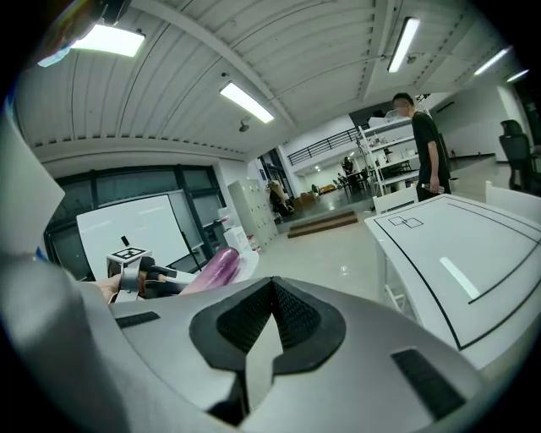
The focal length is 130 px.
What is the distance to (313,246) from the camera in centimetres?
241.4

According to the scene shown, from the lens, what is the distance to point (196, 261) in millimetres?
1635

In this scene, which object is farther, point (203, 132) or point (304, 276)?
point (203, 132)

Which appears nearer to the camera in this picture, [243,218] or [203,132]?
[203,132]

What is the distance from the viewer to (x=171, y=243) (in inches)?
55.74

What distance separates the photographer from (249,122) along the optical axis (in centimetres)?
247.4

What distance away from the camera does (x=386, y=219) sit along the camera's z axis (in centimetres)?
55.8

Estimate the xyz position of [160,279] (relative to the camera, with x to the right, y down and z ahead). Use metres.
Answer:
(-0.169, 0.095, 0.144)

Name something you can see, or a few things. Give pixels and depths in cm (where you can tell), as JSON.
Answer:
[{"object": "eggplant", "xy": [217, 266], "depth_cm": 17.4}, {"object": "table", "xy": [456, 246]}, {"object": "person", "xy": [427, 149]}]

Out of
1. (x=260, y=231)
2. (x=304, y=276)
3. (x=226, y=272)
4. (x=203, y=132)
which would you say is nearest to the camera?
(x=226, y=272)

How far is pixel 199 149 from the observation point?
100.75 inches

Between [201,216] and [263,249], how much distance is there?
1.66 metres

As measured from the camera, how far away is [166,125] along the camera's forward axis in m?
1.51

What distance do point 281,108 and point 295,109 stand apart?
0.62 m

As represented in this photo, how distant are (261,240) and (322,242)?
1401 millimetres

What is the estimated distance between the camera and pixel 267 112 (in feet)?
6.05

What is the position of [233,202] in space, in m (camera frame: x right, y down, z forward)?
(-0.988, -0.348, 3.168)

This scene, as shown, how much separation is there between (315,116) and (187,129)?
3137mm
